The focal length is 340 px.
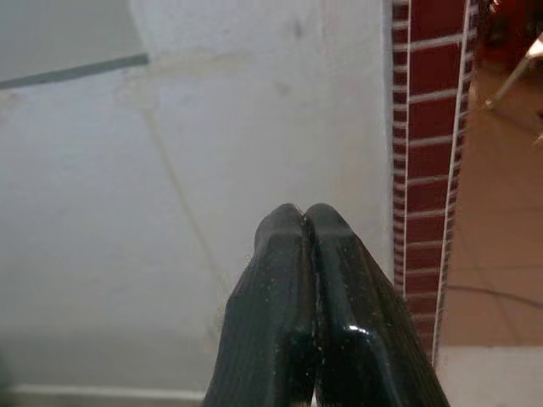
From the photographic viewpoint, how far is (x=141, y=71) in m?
0.43

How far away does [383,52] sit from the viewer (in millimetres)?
386

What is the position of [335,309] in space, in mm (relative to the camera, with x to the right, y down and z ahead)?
(12, 20, 61)

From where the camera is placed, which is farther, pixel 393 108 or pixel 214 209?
pixel 214 209

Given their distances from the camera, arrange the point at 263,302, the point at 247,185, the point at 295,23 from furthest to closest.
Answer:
the point at 247,185
the point at 295,23
the point at 263,302

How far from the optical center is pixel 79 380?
0.88 meters

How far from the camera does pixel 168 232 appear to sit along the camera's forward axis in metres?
0.57

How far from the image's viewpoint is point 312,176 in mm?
488

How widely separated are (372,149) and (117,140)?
1.169 feet

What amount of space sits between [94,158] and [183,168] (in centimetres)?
13.6

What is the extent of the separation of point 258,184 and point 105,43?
26.3 centimetres

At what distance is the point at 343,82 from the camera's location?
41.2 centimetres

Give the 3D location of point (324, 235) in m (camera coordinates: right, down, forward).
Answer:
(0.012, 0.008, 0.077)

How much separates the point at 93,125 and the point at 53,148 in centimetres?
8.4

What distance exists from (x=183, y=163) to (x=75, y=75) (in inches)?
6.86

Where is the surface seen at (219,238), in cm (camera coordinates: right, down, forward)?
(-8.3, 6.4, 56.9)

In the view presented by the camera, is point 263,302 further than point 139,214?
No

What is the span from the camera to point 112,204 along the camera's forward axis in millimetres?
554

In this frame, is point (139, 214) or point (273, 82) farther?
point (139, 214)

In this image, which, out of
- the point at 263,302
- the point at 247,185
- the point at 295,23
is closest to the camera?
the point at 263,302

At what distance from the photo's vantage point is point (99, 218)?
57.3cm

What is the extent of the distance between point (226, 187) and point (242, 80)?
16.1cm

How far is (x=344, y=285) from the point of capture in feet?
0.21
